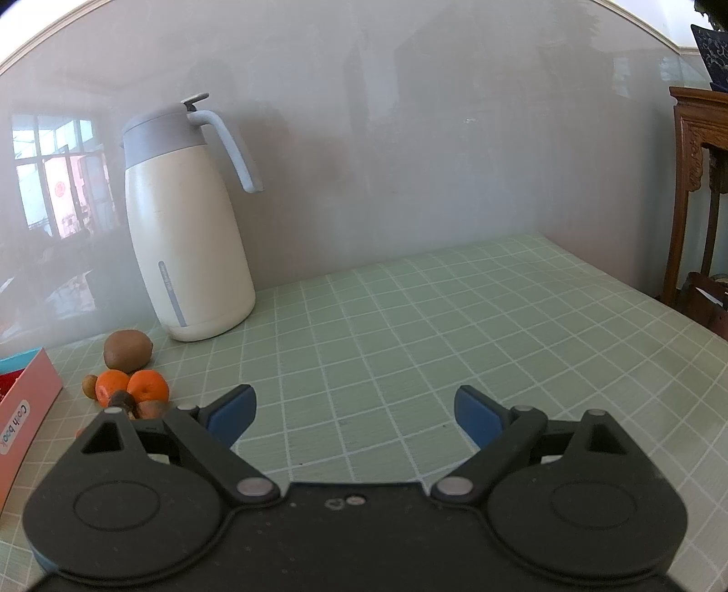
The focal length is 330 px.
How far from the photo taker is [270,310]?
39.4cm

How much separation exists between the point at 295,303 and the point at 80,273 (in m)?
0.362

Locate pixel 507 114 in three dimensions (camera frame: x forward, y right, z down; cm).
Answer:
(43.6, 23.8, -31.0)

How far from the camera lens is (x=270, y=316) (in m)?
0.380

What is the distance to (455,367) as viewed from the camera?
258 mm

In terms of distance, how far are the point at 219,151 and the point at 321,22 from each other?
0.228 m

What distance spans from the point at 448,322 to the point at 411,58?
1.217ft

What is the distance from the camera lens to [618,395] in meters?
0.186

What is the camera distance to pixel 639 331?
0.238 m

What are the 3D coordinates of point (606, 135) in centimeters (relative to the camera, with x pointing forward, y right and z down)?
(47.8, 50.5, -35.4)

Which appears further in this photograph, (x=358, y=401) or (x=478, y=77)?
(x=478, y=77)

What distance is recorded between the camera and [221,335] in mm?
358

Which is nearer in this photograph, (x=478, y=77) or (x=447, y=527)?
(x=447, y=527)

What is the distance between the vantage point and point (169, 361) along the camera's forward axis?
32.5 cm

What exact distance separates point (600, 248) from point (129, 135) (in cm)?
82.2

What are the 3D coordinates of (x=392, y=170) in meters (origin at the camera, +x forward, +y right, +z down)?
(0.445, 0.050, -0.196)

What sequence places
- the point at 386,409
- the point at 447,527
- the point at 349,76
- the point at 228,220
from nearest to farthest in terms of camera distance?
the point at 447,527 → the point at 386,409 → the point at 228,220 → the point at 349,76

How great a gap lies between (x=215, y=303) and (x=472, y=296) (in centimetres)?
27.8

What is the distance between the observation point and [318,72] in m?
0.368

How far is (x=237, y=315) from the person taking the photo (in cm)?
36.6

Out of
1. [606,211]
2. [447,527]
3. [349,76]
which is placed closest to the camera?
[447,527]

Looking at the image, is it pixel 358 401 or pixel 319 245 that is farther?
pixel 319 245

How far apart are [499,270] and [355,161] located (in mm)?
238
